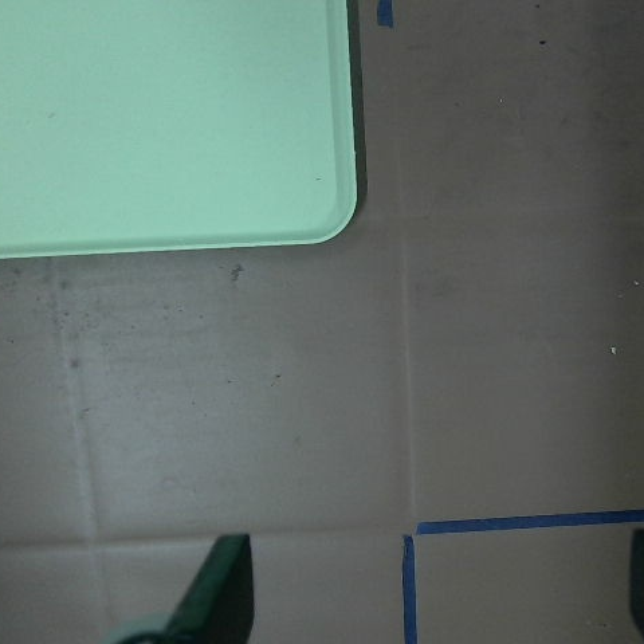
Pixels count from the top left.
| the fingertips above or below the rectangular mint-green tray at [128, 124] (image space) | below |
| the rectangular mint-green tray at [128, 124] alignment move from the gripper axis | left by 7.7 inches and up by 6.6 inches |
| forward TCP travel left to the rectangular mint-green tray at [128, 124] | 11.2 inches |
